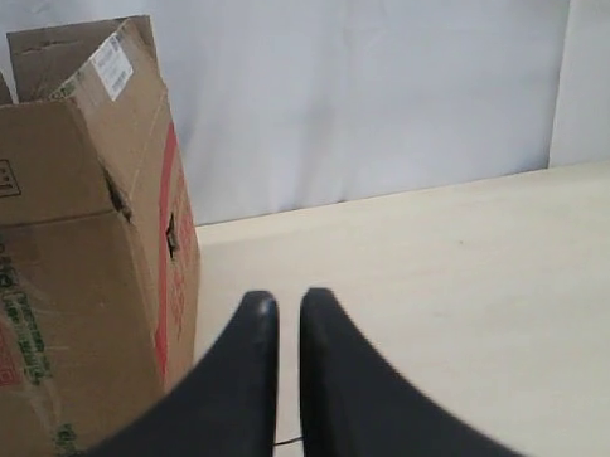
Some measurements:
> Estimate the camera's range to the narrow box at (19, 295). Use cm. Digits only.
32.6
> Which of the spot at pixel (182, 115) and the spot at pixel (132, 24) is at the front, depth-wise?
spot at pixel (132, 24)
> please estimate depth for the spot at pixel (490, 417)
Use cm. Digits only.
40.8
> How far into the scene is the spot at pixel (159, 326), counting from the camera? Use cm. Digits only.
37.0
